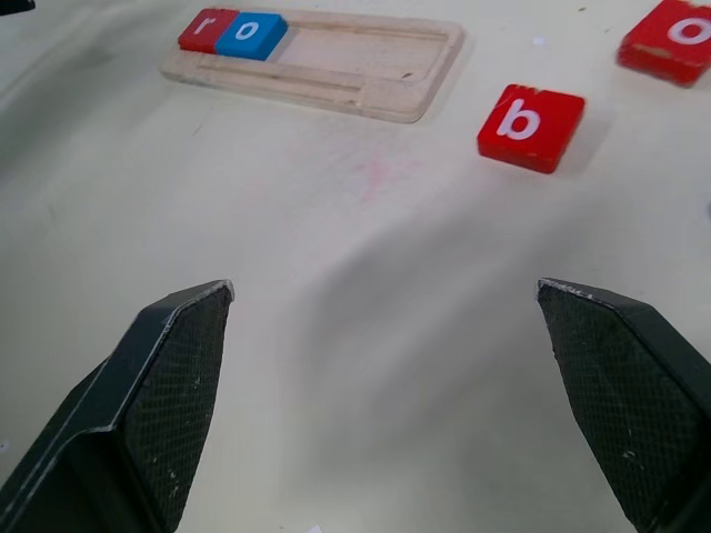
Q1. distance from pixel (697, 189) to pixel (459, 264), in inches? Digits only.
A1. 3.0

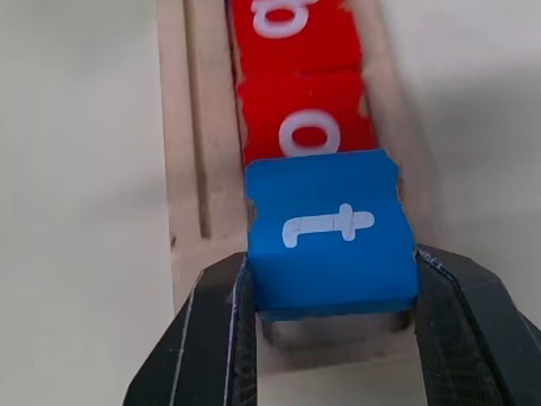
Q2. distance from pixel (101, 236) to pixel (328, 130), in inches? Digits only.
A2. 2.4

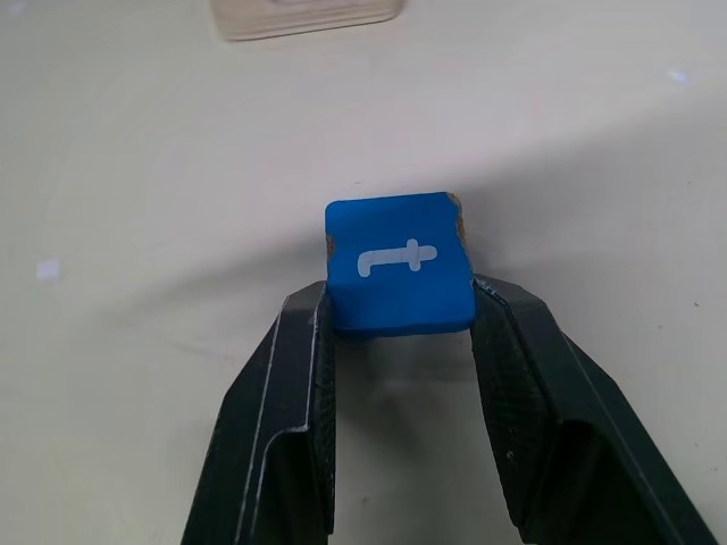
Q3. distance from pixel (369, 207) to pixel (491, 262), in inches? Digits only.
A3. 1.3

